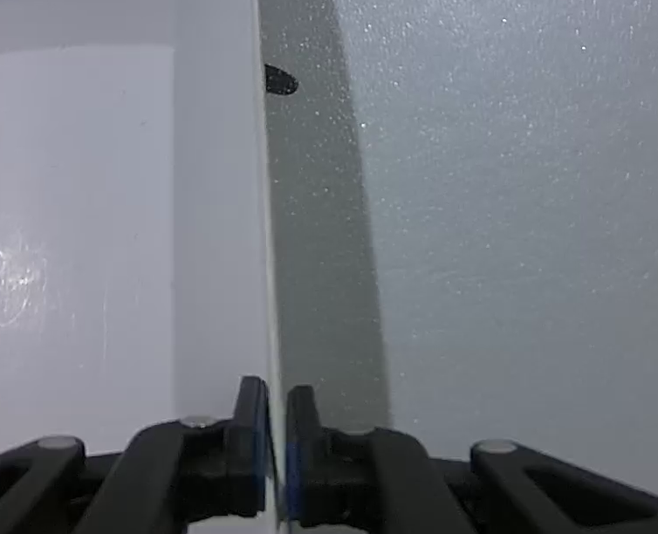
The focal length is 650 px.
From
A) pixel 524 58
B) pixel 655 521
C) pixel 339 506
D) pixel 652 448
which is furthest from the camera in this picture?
pixel 524 58

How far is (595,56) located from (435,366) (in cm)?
13.3

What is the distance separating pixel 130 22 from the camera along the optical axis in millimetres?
217

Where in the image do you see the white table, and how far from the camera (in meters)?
(572,70), 0.216 meters

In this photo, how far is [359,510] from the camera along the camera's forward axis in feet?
0.30

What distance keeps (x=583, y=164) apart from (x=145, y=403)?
15.4 centimetres

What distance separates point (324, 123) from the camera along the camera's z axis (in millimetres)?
203

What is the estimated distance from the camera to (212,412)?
0.548ft

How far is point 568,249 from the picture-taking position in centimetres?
18.9

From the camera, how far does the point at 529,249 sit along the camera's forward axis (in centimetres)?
18.9

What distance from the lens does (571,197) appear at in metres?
0.20

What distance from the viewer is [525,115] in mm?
207

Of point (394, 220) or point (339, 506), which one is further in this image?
point (394, 220)

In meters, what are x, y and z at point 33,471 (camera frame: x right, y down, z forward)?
(-0.039, 0.028, 0.077)

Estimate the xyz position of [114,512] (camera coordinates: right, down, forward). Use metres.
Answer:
(-0.024, 0.029, 0.068)

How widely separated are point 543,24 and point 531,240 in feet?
0.30

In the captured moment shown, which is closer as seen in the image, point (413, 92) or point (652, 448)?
point (652, 448)

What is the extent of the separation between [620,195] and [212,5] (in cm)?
15.7
